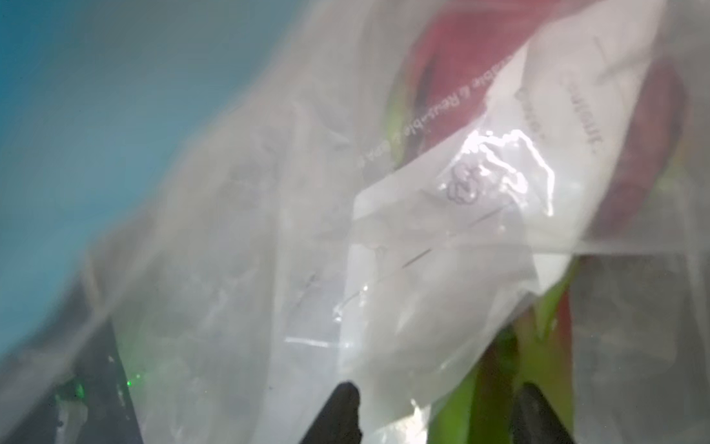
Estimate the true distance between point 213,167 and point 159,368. 101 millimetres.
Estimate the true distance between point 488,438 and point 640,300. 95 millimetres.
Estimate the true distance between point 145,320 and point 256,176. 94 millimetres.
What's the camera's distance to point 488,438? 106 millimetres.
